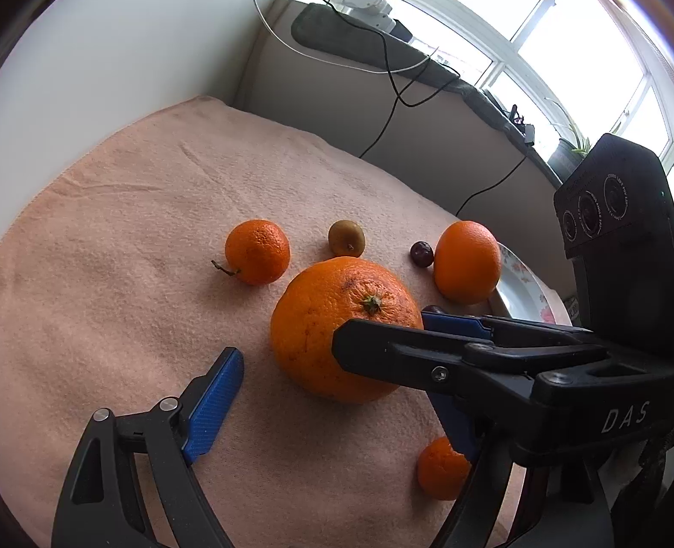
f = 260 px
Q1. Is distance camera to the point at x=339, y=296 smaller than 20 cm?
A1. Yes.

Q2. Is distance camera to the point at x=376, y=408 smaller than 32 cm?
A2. Yes.

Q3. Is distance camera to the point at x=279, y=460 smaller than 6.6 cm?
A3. No.

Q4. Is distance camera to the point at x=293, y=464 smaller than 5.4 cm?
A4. No.

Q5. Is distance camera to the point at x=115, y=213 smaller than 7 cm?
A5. No.

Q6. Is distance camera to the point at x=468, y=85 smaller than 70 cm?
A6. Yes.

